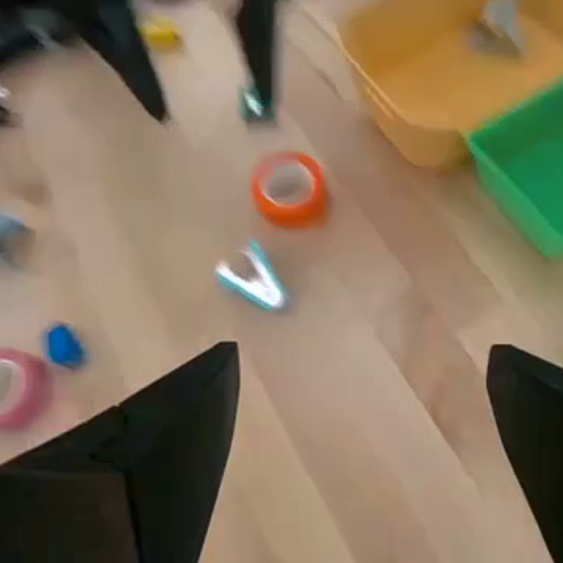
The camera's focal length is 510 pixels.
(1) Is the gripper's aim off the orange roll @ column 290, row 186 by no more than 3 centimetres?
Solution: No.
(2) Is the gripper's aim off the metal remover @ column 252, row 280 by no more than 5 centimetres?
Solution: No.
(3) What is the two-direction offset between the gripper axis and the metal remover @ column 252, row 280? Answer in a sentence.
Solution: To center the metal remover @ column 252, row 280 on the tool axis, the gripper moves 6.8 centimetres left and 9.3 centimetres down.
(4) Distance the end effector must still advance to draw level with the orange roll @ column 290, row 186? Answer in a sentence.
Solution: Ignoring sideways offset, the orange roll @ column 290, row 186 is ahead of the fingertips along the gripper's axis by 34.8 centimetres.
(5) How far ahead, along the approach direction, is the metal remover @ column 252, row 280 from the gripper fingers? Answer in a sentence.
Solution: Only counting the approach direction, the metal remover @ column 252, row 280 is forward of the fingertip plane by 29.7 centimetres.
